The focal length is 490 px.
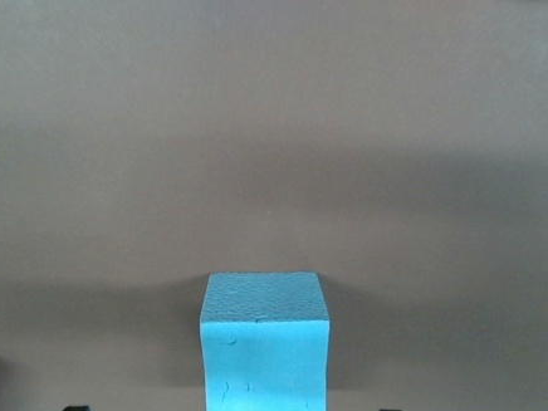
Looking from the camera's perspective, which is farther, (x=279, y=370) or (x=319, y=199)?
(x=319, y=199)

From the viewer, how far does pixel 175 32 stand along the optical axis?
0.234m

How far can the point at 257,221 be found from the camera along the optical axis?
259 mm

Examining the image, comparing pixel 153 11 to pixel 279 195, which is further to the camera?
pixel 279 195

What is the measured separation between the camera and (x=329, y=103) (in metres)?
0.245

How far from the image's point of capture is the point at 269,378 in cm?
21.8

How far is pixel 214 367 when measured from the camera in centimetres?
21.6

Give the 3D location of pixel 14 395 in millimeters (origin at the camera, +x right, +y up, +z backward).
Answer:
(-155, -113, -279)

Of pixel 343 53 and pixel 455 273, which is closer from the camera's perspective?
pixel 343 53

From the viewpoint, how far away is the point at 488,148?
0.254 m

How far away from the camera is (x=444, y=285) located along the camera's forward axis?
273mm

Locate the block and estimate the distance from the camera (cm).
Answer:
[264, 353], 21.5 cm

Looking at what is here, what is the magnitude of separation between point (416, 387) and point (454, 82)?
177 millimetres

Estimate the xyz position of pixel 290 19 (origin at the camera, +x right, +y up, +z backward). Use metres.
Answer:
(0.008, 0.087, -0.235)

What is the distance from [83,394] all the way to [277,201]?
0.164 metres

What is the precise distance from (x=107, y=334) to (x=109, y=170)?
0.311 feet

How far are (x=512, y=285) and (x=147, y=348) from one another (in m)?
0.212

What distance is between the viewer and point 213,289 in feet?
0.811
